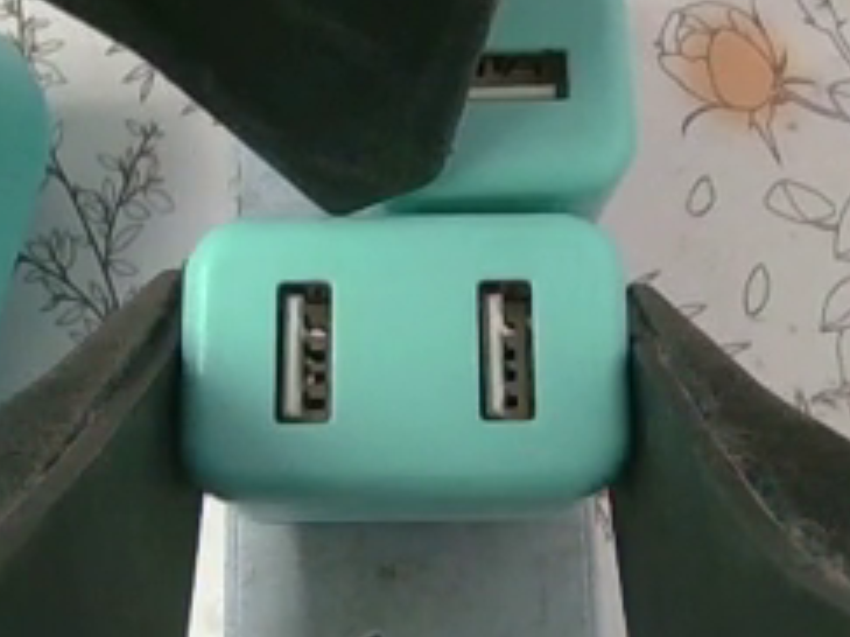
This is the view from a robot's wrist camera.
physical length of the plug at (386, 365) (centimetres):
4
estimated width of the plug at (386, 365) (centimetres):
3
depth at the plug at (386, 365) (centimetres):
12
